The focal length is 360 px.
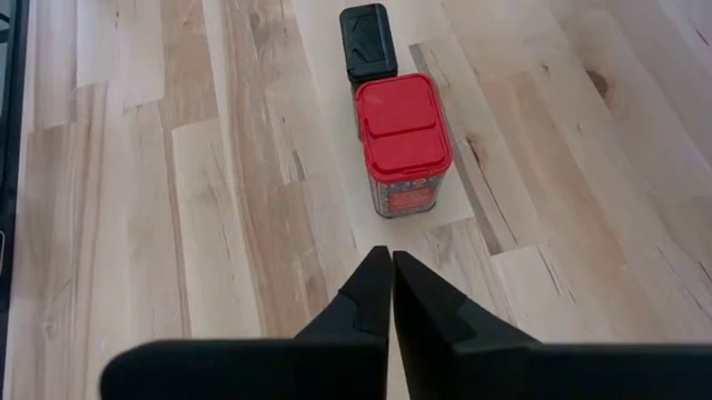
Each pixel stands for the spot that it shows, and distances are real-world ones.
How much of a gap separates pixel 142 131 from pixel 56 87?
0.371 ft

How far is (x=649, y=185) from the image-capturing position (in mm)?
263

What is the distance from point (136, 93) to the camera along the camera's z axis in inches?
13.05

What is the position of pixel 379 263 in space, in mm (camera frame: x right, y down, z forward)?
(6, 16, 92)

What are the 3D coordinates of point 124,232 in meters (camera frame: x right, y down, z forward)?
(-0.189, 0.024, 0.288)

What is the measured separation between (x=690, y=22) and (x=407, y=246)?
1.015ft

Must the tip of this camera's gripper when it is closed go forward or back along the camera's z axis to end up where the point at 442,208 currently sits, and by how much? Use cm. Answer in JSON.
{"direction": "forward", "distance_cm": 16.2}

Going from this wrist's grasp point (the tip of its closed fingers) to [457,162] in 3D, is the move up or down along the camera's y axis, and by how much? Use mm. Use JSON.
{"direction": "up", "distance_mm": 50}

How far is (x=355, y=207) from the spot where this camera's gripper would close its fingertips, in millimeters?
169

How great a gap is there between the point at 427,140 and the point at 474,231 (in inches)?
3.80

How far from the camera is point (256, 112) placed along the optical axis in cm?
31.3

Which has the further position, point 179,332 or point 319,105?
point 319,105

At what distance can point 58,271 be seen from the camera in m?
0.282

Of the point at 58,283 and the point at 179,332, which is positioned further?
the point at 58,283

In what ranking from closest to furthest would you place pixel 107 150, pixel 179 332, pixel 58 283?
pixel 179 332
pixel 58 283
pixel 107 150

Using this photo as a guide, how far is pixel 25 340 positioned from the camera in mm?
267

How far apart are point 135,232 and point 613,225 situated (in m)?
0.365

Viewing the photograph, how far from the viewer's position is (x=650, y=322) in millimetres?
235

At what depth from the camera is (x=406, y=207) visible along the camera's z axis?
251mm

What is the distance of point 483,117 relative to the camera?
29.2 cm

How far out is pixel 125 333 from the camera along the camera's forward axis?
0.263 metres

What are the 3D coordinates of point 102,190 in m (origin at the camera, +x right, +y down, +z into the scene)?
(-0.216, -0.011, 0.302)

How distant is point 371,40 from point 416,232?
13.6 centimetres

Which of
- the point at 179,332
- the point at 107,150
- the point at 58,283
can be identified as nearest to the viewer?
the point at 179,332

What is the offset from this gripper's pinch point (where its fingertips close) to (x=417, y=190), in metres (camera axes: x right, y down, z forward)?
(0.026, -0.026, 0.112)

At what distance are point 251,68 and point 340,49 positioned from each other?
8.3 centimetres
